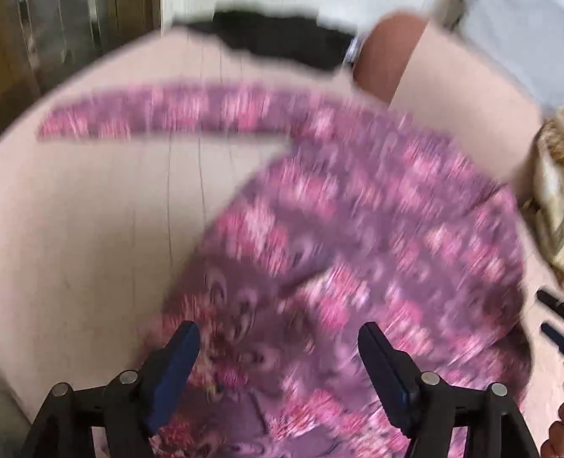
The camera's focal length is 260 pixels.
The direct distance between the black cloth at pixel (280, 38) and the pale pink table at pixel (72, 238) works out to 470 millimetres.
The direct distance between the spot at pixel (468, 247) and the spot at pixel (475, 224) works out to 44 millimetres.
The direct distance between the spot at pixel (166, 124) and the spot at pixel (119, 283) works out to 206 millimetres.
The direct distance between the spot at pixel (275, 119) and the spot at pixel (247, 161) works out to 62 millimetres.
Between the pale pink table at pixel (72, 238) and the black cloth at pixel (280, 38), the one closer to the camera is the pale pink table.
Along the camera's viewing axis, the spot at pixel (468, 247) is 274 millimetres out.
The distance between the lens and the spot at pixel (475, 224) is 290 millimetres.
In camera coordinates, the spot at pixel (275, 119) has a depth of 286 millimetres.
